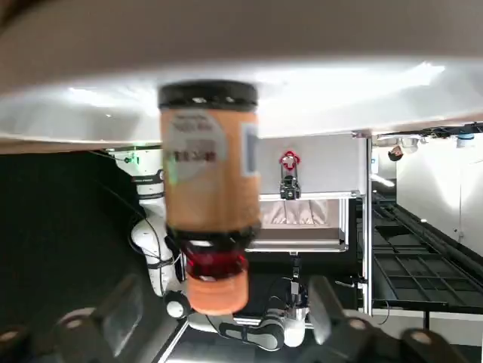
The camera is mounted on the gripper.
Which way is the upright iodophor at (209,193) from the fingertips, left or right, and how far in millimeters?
4 to the left
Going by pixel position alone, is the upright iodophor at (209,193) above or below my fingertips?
above
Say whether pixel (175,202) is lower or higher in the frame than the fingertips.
higher
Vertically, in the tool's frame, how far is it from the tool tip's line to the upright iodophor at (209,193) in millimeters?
52 up
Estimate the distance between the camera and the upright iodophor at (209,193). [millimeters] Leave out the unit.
117
